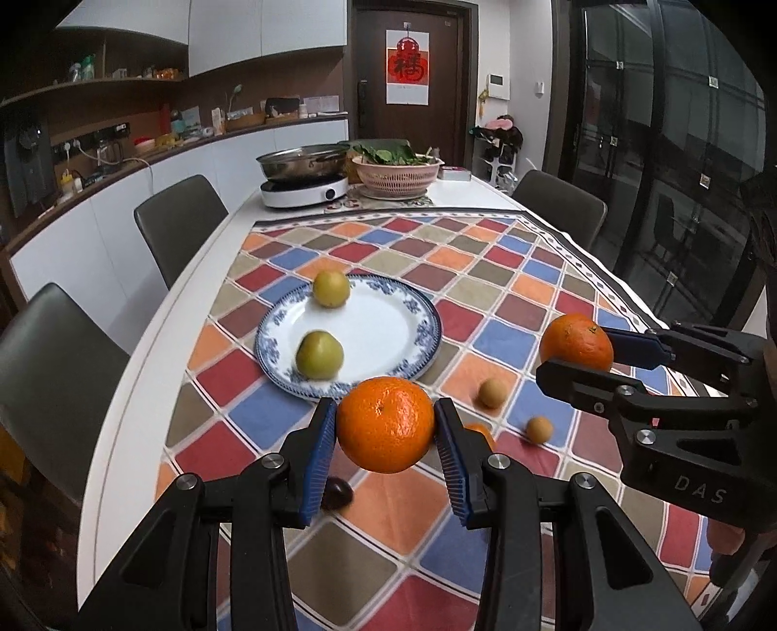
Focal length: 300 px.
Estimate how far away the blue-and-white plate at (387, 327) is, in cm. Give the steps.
Physical size ≈ 21.4 cm
Edges: (258, 360), (435, 308)
Size in pixels = √((435 − 258)² + (360 − 308)²) = 184 px
Distance from the camera = focal length × physical size ÷ size in pixels = 300 × 21.4 ÷ 184 = 34.9 cm
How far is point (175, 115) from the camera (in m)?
1.280
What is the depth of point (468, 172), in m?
0.949
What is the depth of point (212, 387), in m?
0.284
